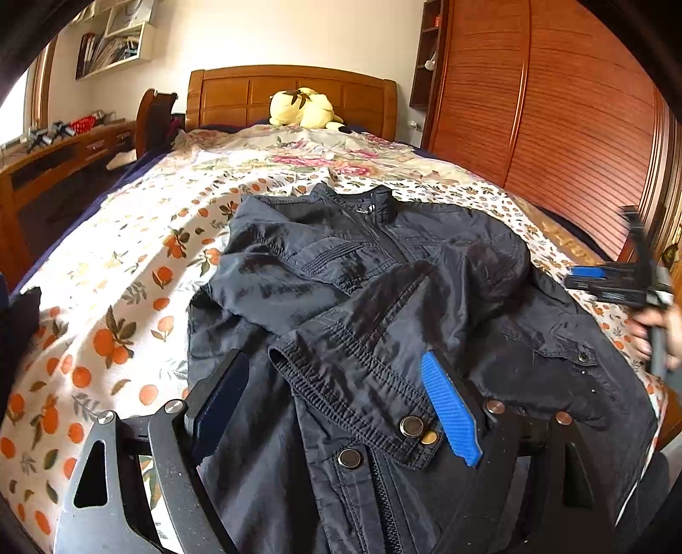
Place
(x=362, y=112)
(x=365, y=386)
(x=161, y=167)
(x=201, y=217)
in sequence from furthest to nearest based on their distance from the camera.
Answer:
(x=362, y=112) > (x=161, y=167) > (x=201, y=217) > (x=365, y=386)

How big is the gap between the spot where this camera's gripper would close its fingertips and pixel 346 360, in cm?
5.6

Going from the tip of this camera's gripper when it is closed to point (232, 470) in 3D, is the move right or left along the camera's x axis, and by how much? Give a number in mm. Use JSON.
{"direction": "left", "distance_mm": 60}

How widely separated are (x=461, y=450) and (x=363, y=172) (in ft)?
2.81

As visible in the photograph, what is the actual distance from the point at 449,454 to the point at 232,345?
0.18 m

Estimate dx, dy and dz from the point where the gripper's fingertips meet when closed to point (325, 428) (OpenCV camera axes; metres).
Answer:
(-0.007, 0.058, 0.025)

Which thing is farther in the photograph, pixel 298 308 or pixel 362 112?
pixel 362 112

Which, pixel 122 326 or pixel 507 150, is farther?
pixel 507 150

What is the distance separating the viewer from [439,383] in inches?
3.86

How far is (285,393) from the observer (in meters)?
0.18

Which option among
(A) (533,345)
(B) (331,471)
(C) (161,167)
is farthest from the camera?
(C) (161,167)

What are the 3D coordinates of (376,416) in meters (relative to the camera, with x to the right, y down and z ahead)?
(0.026, 0.084, 0.156)

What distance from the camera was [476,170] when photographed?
3.677 ft

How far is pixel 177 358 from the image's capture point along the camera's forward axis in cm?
19.3

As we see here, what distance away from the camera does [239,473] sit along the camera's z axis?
0.12m

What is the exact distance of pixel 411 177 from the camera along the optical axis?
2.635 feet

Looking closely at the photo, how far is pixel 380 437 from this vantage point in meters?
0.15

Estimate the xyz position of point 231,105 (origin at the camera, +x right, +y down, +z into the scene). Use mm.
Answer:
(-665, -1151, 1272)

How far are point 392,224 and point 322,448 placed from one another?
405 millimetres

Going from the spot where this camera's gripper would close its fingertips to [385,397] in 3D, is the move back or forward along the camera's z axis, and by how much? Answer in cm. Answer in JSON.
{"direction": "forward", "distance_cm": 3.6}

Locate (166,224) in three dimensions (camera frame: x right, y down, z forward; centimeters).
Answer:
(-28.9, -10.6, 37.2)

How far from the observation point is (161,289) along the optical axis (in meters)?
0.26

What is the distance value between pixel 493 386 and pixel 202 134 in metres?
1.58

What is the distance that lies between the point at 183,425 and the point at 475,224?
548mm

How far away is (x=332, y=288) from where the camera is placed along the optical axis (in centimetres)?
27.6

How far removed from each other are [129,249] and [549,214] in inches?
44.86

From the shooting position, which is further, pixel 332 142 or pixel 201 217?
pixel 332 142
